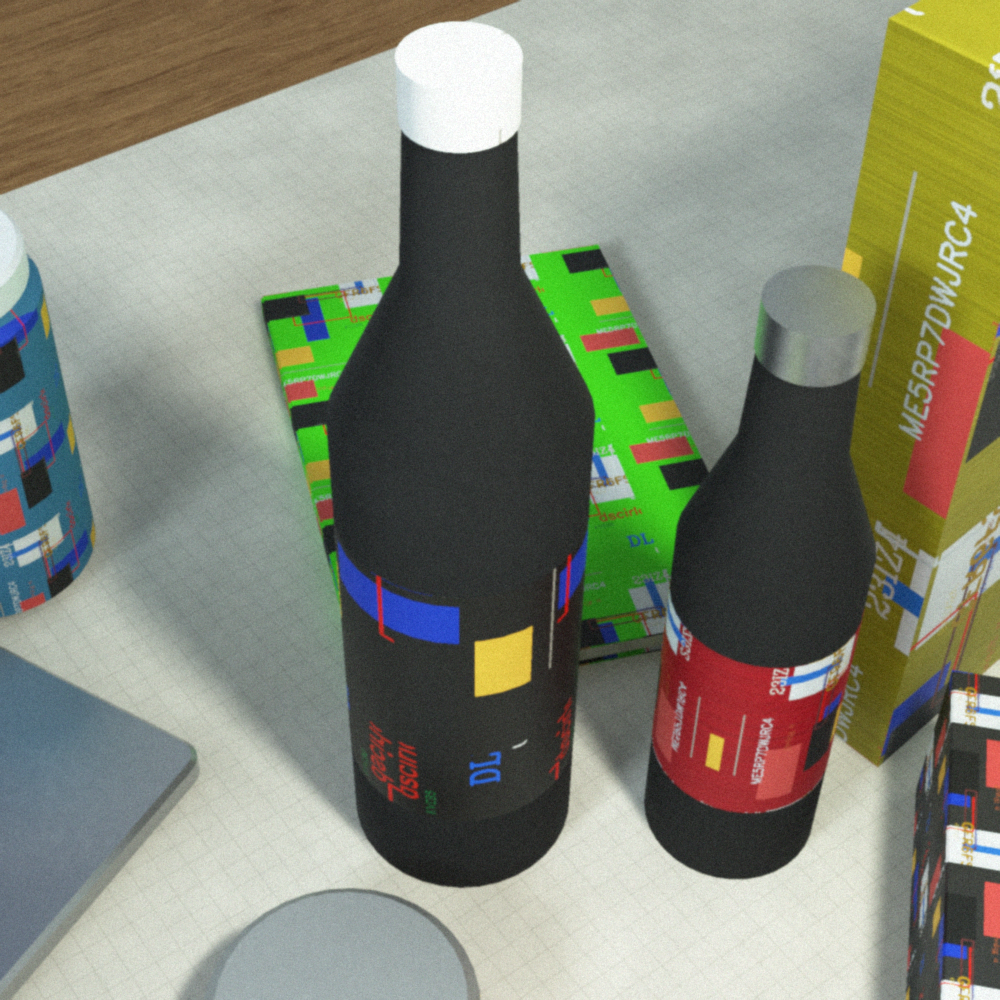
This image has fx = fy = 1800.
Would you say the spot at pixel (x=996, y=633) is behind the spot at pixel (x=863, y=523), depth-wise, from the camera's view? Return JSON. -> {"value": true}
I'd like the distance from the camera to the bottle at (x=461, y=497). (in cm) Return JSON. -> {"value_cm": 47.9}
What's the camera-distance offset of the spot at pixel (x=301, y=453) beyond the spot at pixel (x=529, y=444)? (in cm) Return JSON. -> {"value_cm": 27.0}
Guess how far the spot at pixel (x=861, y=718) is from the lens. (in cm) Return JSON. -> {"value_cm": 64.2}
